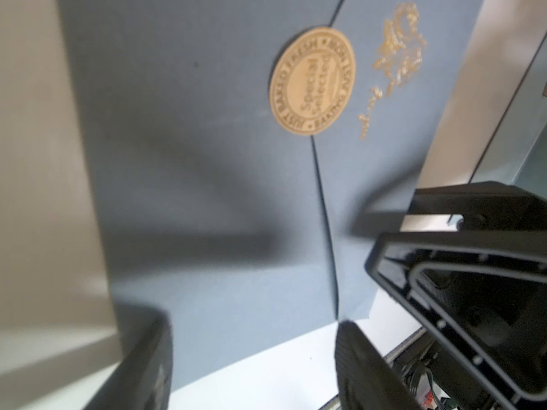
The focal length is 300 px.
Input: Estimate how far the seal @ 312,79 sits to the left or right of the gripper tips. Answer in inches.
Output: 0.6 inches to the right
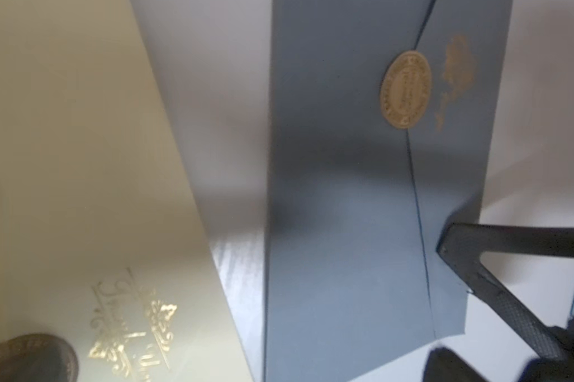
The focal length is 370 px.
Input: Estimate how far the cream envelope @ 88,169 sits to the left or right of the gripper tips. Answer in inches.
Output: 1.6 inches to the left
